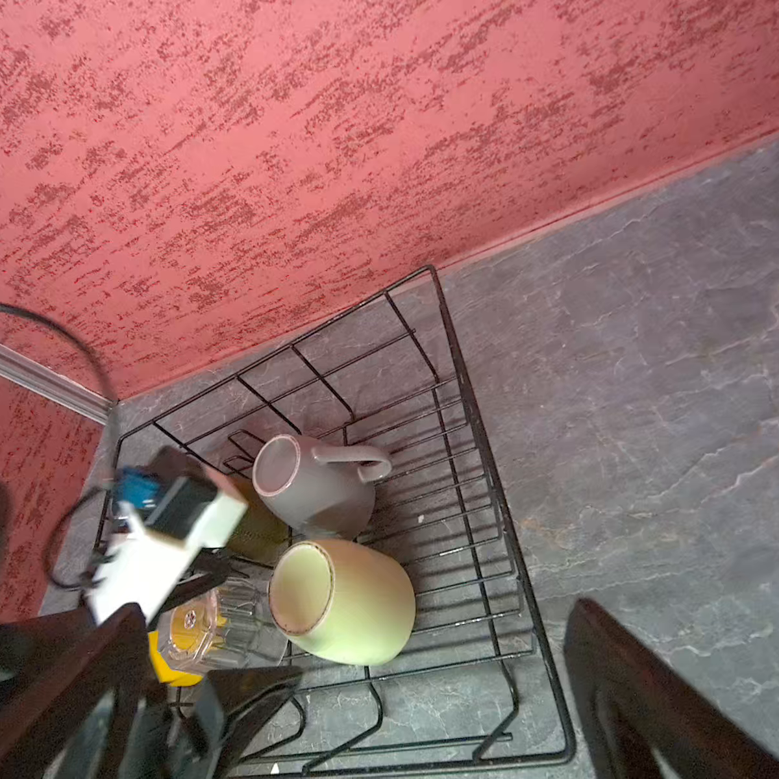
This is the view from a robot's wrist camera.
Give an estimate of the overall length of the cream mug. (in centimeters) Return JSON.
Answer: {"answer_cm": 12.1}
